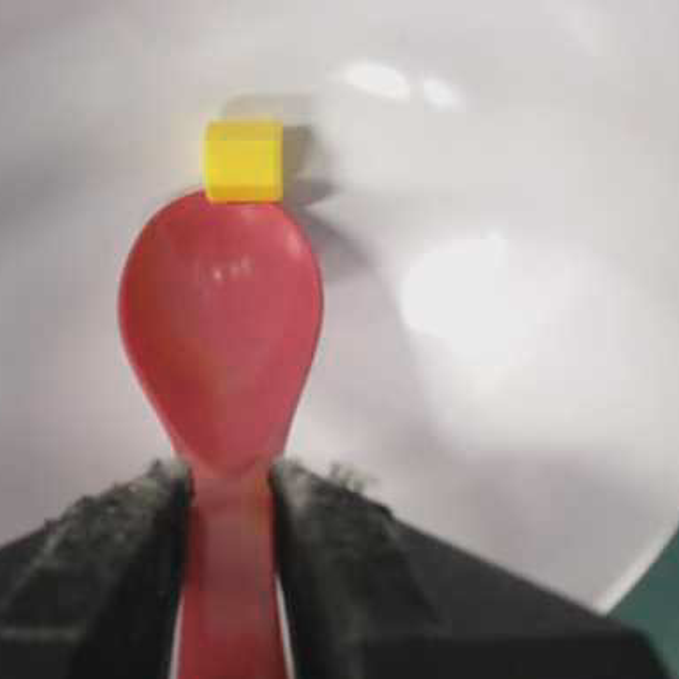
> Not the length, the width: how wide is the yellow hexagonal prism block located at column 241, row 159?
Roughly 1.4cm
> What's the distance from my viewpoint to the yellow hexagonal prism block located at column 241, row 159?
Roughly 19.8cm
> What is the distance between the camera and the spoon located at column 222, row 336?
Roughly 18.6cm
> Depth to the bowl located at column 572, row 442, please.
Roughly 19.7cm
